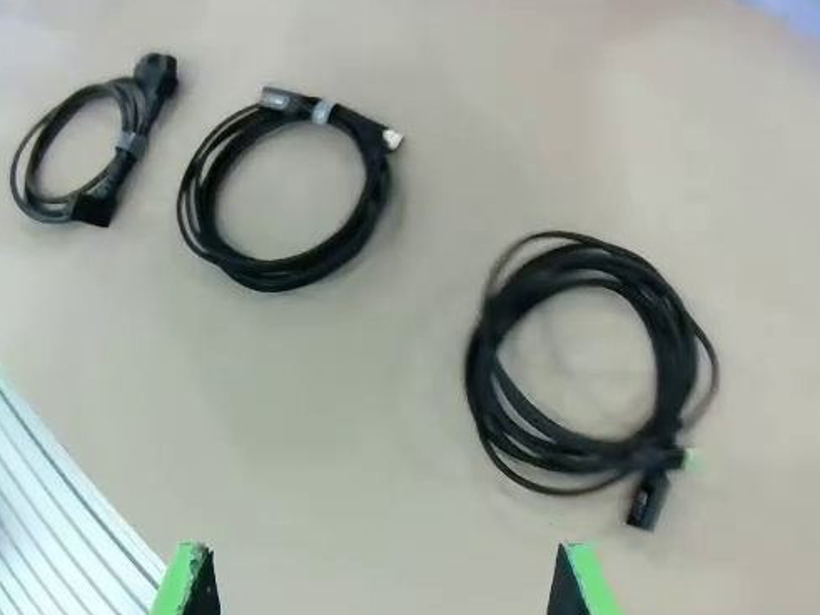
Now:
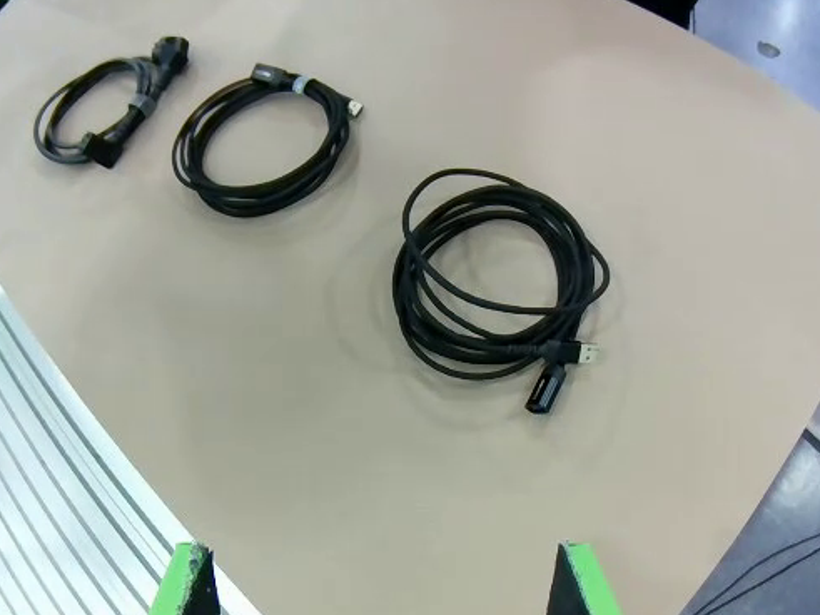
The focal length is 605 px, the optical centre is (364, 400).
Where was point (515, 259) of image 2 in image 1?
[605, 339]
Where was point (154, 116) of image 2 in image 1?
[148, 156]
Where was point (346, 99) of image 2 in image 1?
[380, 128]
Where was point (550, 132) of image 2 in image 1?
[631, 164]
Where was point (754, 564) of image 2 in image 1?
hidden
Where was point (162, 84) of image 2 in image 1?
[152, 114]
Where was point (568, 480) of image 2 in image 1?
[668, 598]
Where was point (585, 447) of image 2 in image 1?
[686, 560]
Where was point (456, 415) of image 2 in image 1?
[548, 534]
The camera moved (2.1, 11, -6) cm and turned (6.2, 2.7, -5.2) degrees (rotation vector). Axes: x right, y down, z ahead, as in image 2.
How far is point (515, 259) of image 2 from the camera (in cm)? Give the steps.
Match in image 1: (605, 339)
Lens distortion: too large to triangulate
Depth ≈ 40.0 cm
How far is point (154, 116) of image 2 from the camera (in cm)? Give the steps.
Match in image 1: (148, 156)
Lens distortion: too large to triangulate
Depth ≈ 52.5 cm
